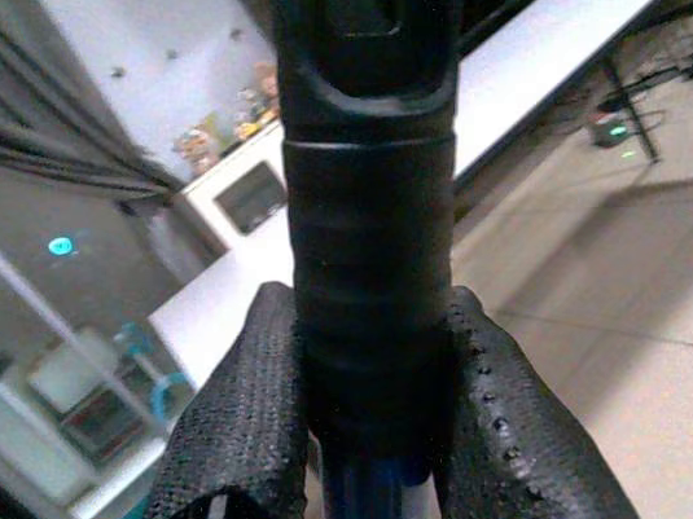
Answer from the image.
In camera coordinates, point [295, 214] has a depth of 7 cm.
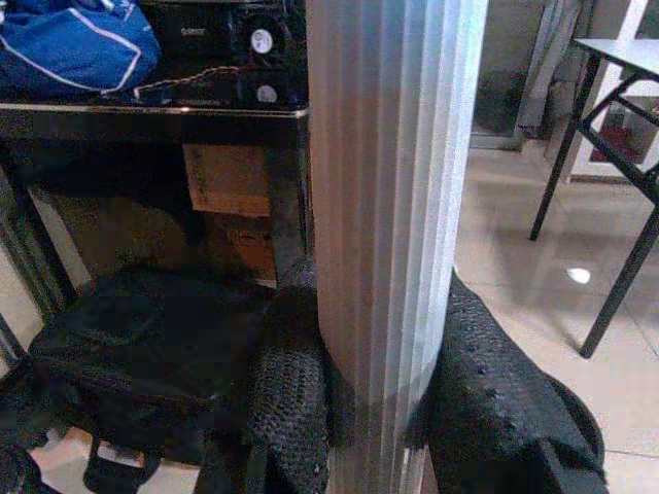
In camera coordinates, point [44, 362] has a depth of 87 cm.
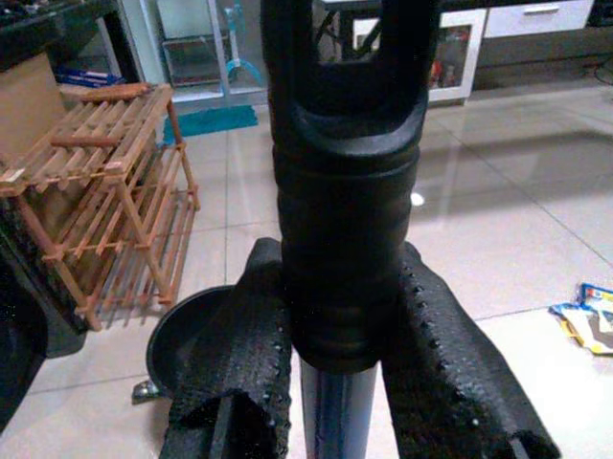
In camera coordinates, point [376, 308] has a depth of 7 cm.
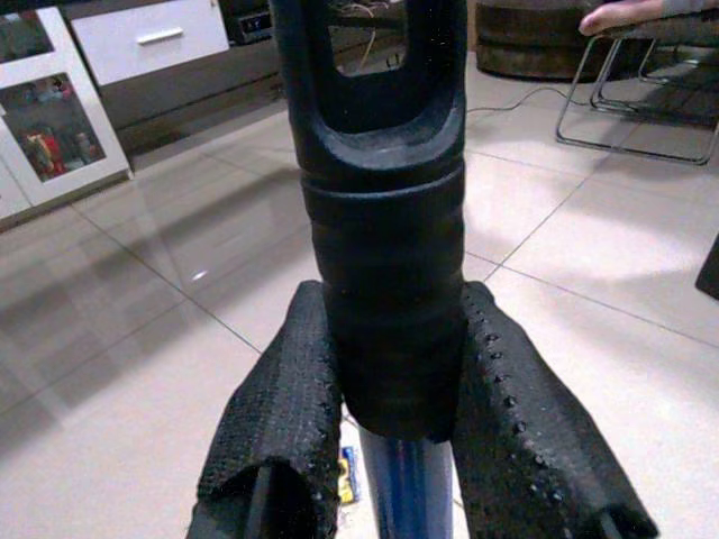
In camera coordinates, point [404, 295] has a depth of 7 cm.
